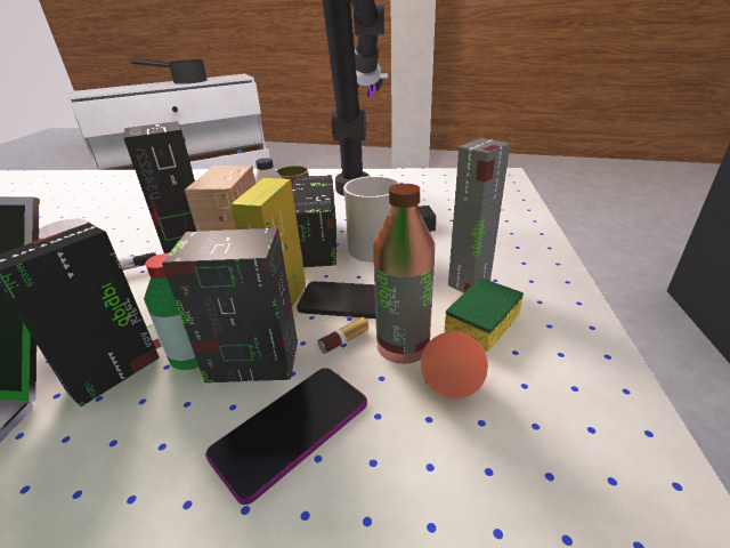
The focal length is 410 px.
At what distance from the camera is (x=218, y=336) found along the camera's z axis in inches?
16.64

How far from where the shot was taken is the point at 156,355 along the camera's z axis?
1.614 ft

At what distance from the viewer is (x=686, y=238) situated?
7.332 ft

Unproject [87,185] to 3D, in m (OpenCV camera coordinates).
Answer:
(-0.693, -0.221, 1.034)

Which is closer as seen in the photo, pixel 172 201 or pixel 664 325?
pixel 172 201

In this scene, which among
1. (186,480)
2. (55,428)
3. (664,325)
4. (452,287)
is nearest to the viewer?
(186,480)

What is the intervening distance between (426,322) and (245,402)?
0.209 meters

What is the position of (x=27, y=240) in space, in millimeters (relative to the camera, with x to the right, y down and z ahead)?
(-352, -35, 432)

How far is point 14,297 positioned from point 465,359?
1.333 ft

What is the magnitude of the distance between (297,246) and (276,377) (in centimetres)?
18.8

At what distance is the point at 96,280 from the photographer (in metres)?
0.411

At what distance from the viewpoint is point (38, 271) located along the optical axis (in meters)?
0.369

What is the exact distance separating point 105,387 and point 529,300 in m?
0.525

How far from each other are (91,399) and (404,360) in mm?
340

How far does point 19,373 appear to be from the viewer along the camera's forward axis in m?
0.433

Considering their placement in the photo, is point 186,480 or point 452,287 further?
point 452,287

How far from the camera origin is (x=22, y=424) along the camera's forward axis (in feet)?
1.388

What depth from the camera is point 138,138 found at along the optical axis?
559 millimetres

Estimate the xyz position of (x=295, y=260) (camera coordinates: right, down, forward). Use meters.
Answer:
(-0.095, -0.018, 0.568)

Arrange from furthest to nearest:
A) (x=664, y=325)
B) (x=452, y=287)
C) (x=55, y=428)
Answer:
(x=664, y=325) → (x=452, y=287) → (x=55, y=428)

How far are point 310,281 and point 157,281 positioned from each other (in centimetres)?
23.6

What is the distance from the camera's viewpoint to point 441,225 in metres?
0.763
